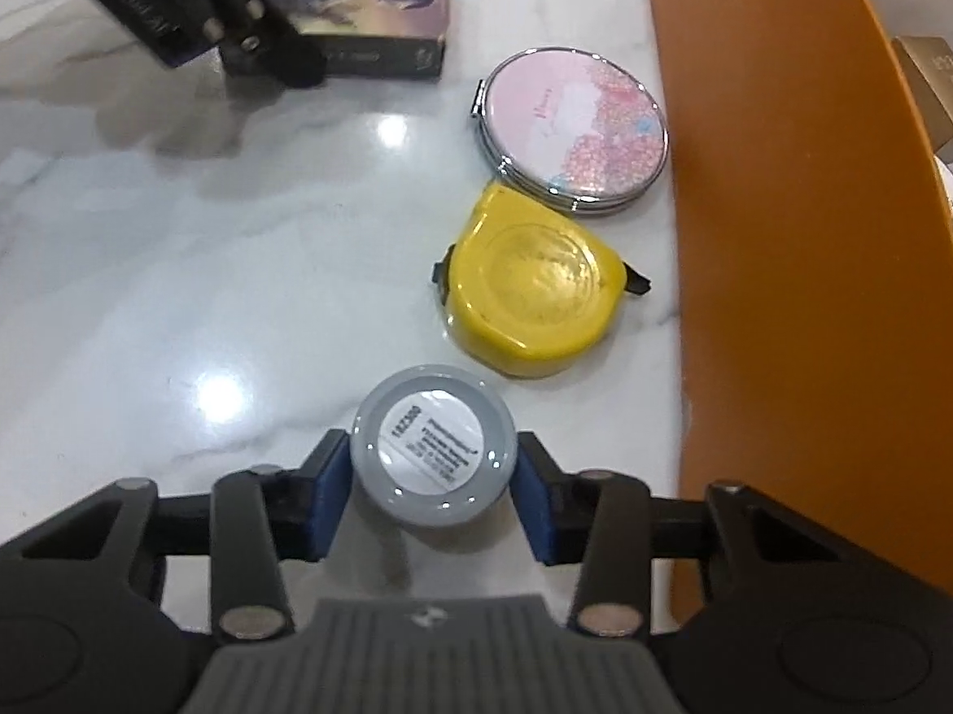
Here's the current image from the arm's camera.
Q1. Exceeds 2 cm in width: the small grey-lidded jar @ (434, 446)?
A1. Yes

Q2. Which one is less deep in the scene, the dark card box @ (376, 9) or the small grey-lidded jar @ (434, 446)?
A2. The small grey-lidded jar

